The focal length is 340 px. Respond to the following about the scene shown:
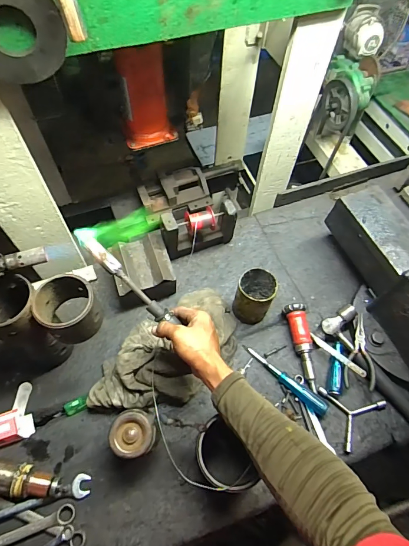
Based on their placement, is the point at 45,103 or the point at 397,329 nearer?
the point at 397,329

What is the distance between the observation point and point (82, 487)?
23.79 inches

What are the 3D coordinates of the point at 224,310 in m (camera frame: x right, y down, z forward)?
(0.041, 0.077, 0.705)

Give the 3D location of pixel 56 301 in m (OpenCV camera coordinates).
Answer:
(-0.247, 0.048, 0.575)

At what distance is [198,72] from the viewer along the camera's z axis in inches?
84.27

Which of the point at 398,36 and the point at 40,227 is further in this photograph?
the point at 398,36

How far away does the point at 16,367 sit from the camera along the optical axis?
675 mm

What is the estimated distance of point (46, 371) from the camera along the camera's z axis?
68.2 cm

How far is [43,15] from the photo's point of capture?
459mm

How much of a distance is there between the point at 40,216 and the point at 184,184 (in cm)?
45.6

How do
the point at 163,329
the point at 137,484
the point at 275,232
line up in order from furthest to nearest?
the point at 275,232 → the point at 137,484 → the point at 163,329

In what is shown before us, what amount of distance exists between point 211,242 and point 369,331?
395mm

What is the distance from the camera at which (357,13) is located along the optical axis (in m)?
1.370

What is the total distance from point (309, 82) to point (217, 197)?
2.391ft

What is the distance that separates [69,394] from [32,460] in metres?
0.123

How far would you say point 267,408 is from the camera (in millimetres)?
456

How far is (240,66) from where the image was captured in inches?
39.60

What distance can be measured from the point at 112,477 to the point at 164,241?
18.18 inches

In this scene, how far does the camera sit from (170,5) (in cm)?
51.8

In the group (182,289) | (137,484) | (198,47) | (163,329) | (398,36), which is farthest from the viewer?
(198,47)

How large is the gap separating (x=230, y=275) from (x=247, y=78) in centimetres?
64.3

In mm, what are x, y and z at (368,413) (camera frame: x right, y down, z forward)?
(322, 275, 673)

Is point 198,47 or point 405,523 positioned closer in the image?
point 405,523
